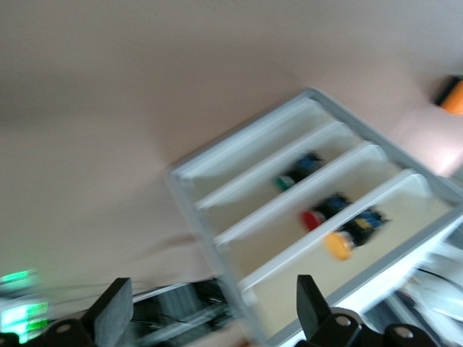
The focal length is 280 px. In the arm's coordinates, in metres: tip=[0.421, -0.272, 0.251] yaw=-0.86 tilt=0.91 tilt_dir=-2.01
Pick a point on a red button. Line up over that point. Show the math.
Red button: at (312, 217)
Where the gripper would land: (114, 75)
Offset right in the picture ≈ 0.165 m
Offset up in the picture ≈ -0.161 m
Picture right, in the arm's axes = (cos(yaw), sin(yaw)) = (cos(-0.86), sin(-0.86)) = (0.652, -0.758)
Picture up, in the arm's axes = (-sin(yaw), cos(yaw)) = (0.758, 0.652)
Move = offset right × picture right + offset up × picture up = 0.165 × (0.652, -0.758) + (-0.161) × (0.758, 0.652) = (-0.014, -0.230) m
Goal = tip + move = (0.421, -0.272) + (-0.014, -0.230) = (0.407, -0.502) m
Distance to move = √((-0.014)² + (-0.230)²) = 0.230 m
Already lined up (within 0.02 m)? 0.230 ≥ 0.02, so no
